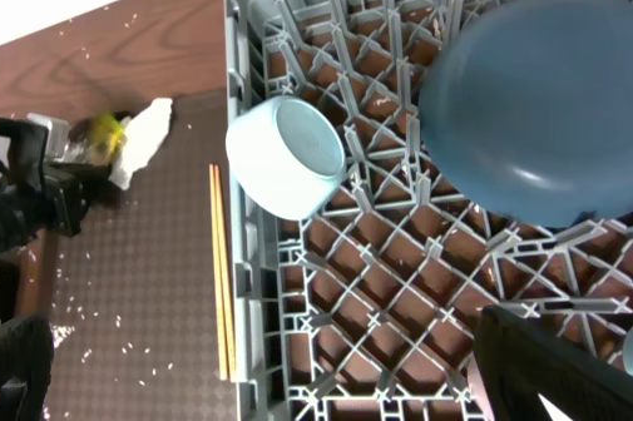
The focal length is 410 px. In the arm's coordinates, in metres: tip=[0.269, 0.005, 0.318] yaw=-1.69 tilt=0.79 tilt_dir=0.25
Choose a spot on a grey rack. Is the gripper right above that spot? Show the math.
Grey rack: at (337, 33)
Spot straight below the gripper: (374, 325)
Offset right in the picture ≈ -0.017 m
Offset up in the picture ≈ 0.267 m
Picture right, in the arm's axes = (cos(yaw), sin(yaw)) = (cos(-1.69), sin(-1.69)) = (-0.119, -0.993)
Picture up, in the arm's axes = (-sin(yaw), cos(yaw)) = (0.993, -0.119)
Move = offset right * picture right + offset up * picture up = -0.017 * (-0.119, -0.993) + 0.267 * (0.993, -0.119) = (0.267, -0.015) m
Goal = tip + move = (0.269, 0.005) + (0.267, -0.015) = (0.536, -0.010) m
Length of the move = sqrt(0.267^2 + (-0.015)^2) = 0.267 m
Lined up (within 0.02 m)? 0.267 >= 0.02, so no
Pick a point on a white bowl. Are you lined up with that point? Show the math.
White bowl: at (281, 140)
Spot straight below the gripper: (374, 325)
Offset right in the picture ≈ -0.062 m
Offset up in the picture ≈ 0.144 m
Picture right, in the arm's axes = (cos(yaw), sin(yaw)) = (cos(-1.69), sin(-1.69)) = (-0.119, -0.993)
Picture up, in the arm's axes = (-sin(yaw), cos(yaw)) = (0.993, -0.119)
Move = offset right * picture right + offset up * picture up = -0.062 * (-0.119, -0.993) + 0.144 * (0.993, -0.119) = (0.150, 0.044) m
Goal = tip + move = (0.269, 0.005) + (0.150, 0.044) = (0.419, 0.049) m
Length of the move = sqrt(0.150^2 + 0.044^2) = 0.156 m
Lined up (within 0.02 m)? 0.156 >= 0.02, so no
